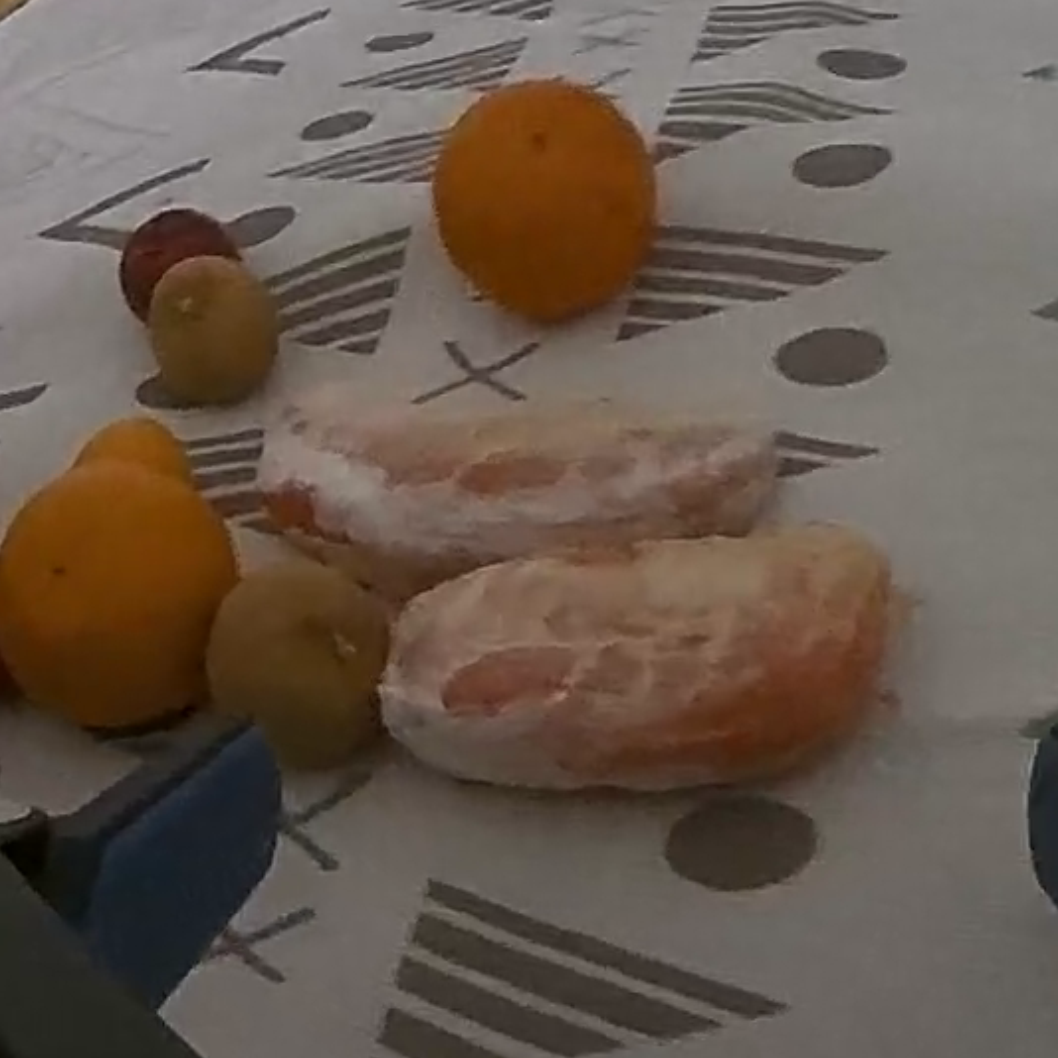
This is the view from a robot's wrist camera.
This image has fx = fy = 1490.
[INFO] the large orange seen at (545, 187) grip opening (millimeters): 40
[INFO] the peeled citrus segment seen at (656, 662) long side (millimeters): 66
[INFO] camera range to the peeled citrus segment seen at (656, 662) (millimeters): 180
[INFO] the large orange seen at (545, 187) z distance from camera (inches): 10.1
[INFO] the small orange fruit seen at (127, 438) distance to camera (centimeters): 23.4
